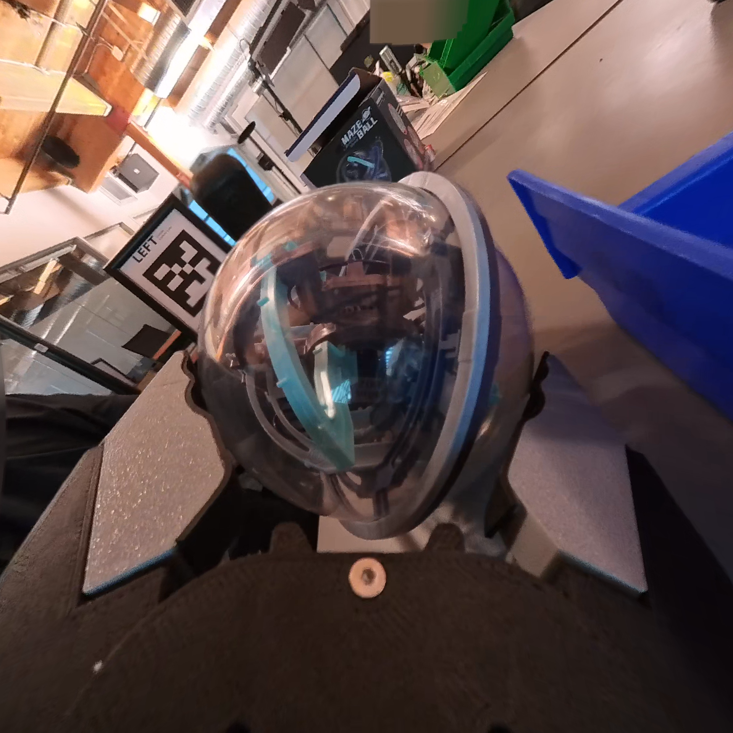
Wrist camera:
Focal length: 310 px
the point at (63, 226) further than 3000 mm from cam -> Yes
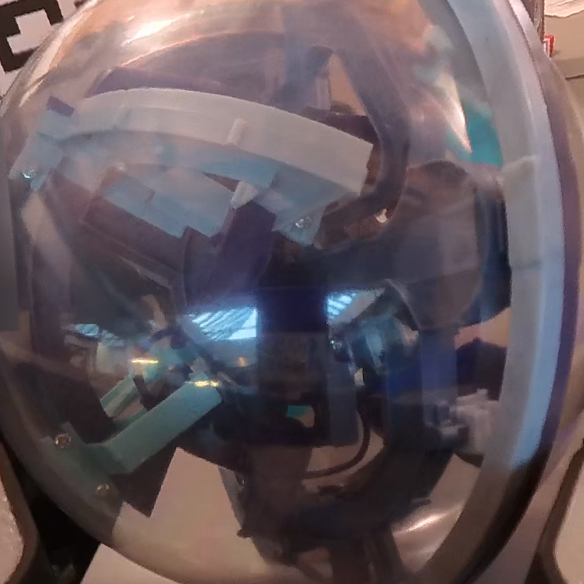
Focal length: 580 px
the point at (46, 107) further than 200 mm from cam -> No
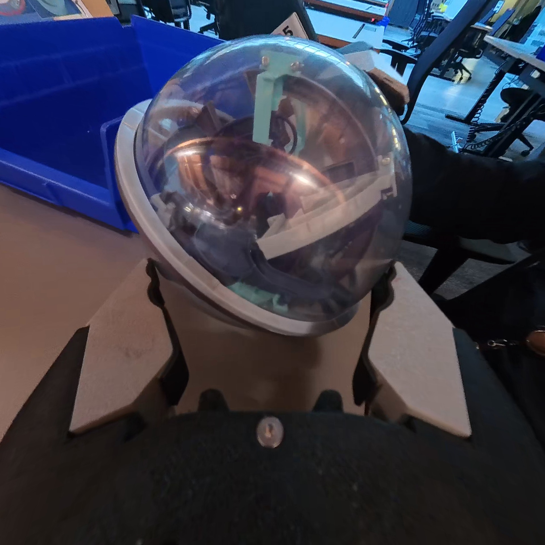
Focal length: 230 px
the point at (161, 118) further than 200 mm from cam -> No
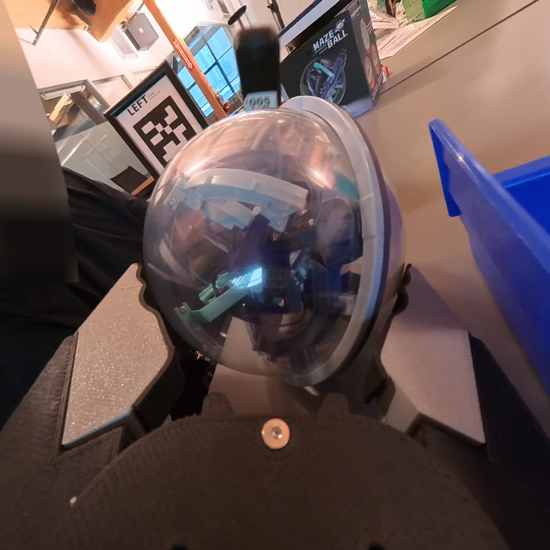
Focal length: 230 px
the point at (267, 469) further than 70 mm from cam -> No
